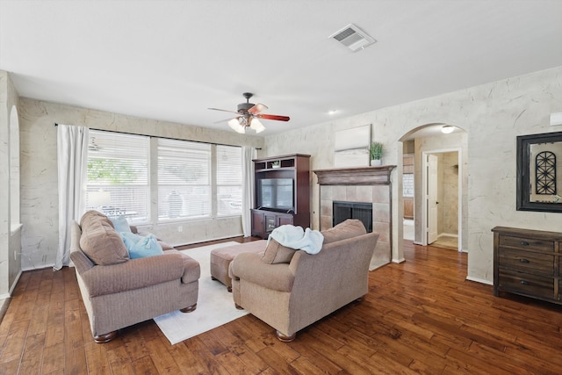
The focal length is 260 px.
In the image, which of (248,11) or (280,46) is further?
(280,46)

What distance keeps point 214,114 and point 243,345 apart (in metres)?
4.01

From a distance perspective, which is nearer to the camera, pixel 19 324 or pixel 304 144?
pixel 19 324

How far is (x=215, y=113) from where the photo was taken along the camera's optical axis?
16.1 feet

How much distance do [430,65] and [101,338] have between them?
14.1 feet

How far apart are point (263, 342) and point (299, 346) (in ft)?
1.03

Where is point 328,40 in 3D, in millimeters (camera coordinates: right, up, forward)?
(449, 1377, 2412)

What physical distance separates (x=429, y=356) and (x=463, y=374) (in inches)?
9.2

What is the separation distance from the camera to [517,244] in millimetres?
3006

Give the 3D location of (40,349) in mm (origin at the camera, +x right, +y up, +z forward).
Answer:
(-1992, -1347, 2131)

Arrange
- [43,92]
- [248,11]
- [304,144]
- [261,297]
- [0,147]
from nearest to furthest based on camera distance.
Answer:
[248,11] → [261,297] → [0,147] → [43,92] → [304,144]

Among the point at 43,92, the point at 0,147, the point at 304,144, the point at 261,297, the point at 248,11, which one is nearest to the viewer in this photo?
the point at 248,11

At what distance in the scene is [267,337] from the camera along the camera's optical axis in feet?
7.56

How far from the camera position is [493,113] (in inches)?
135

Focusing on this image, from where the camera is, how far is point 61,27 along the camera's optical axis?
7.27ft

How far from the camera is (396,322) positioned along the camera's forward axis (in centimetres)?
255

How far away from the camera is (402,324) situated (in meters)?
2.52

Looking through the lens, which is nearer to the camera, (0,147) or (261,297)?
(261,297)

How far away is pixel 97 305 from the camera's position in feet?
7.17

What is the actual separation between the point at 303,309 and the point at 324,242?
0.62 m

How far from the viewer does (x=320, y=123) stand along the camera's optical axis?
18.8 ft

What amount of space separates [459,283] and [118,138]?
619 cm

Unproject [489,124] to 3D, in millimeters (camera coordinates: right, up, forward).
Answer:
(2814, 853, 3467)
